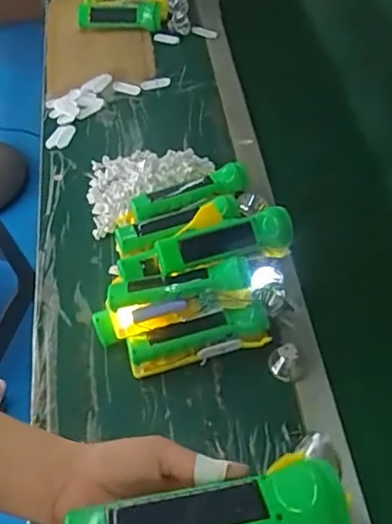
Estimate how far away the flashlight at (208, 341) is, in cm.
67.2
